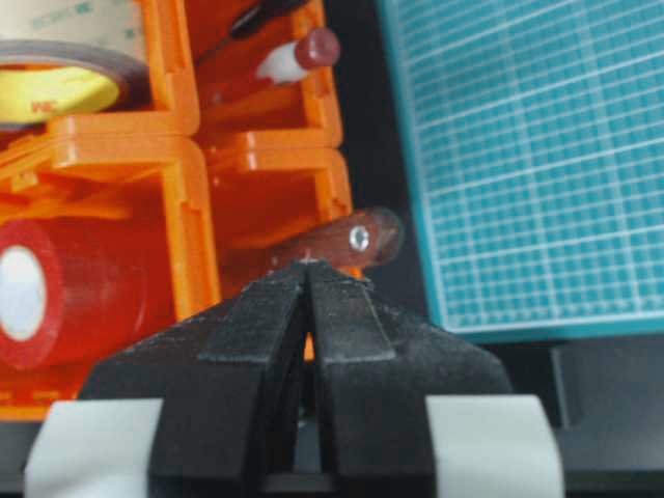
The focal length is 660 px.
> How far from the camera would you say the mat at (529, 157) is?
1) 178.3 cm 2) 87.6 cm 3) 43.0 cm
3) 43.0 cm
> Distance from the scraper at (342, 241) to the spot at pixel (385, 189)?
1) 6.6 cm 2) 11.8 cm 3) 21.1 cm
3) 21.1 cm
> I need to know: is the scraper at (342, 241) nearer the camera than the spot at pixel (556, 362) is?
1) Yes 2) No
1) Yes
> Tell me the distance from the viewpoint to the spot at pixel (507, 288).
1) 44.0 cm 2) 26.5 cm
1) 44.0 cm
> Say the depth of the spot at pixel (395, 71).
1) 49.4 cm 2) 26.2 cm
1) 49.4 cm
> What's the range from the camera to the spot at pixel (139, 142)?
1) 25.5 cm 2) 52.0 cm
1) 25.5 cm
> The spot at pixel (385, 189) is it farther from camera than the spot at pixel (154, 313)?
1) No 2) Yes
2) Yes
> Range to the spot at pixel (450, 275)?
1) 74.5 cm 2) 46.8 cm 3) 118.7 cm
2) 46.8 cm
